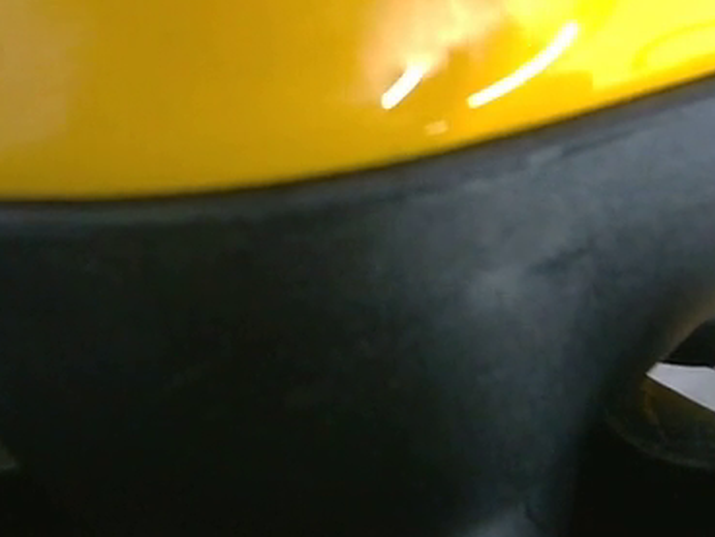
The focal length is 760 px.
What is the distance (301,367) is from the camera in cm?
3.1

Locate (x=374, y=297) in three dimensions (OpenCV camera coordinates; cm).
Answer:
(0.1, 0.1, 2.9)

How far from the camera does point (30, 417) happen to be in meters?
0.033

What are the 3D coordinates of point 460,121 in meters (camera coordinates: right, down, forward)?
(0.004, -0.006, 0.029)

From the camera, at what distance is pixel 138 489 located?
0.034m

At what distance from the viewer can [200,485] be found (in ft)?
0.115

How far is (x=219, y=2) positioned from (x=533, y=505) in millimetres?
24

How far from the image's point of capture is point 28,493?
0.033 metres

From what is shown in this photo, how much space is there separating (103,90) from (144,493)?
0.057 feet

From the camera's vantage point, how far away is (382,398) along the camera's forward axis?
0.103 ft

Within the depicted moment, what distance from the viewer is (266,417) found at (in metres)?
0.031

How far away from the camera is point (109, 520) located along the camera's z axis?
0.033 m

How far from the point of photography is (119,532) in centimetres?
3.3

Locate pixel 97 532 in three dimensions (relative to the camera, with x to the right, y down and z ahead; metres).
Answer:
(-0.011, 0.011, 0.033)

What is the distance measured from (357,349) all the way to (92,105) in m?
0.014

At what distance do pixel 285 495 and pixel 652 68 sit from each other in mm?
23
